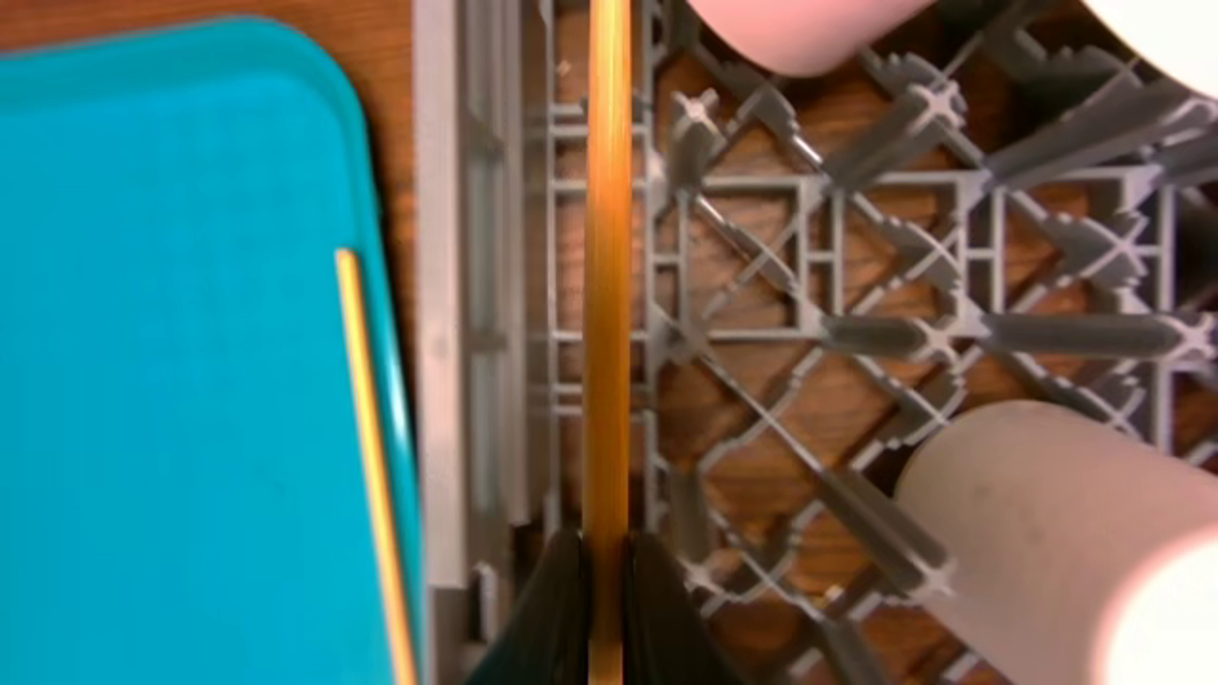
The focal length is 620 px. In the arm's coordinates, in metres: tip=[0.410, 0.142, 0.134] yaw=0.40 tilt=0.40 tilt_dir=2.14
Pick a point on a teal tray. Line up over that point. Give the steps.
Teal tray: pixel (187, 562)
Spot straight below the gripper: (602, 566)
Error right in the picture: about -0.179 m
Error up in the picture: about -0.062 m
Picture right, in the arm's axes = (cos(yaw), sin(yaw)) = (cos(0.40), sin(0.40)) = (0.921, 0.389)
Picture up, in the arm's axes = (-sin(yaw), cos(yaw)) = (-0.389, 0.921)
Move = error right * picture right + error up * picture up = -0.179 * (0.921, 0.389) + (-0.062) * (-0.389, 0.921) = (-0.141, -0.127) m
Goal = tip + move = (0.410, 0.142) + (-0.141, -0.127) = (0.269, 0.015) m
Distance to move = sqrt((-0.141)^2 + (-0.127)^2) = 0.190 m
Lined up before the move (within 0.02 m)? 0.190 >= 0.02, so no
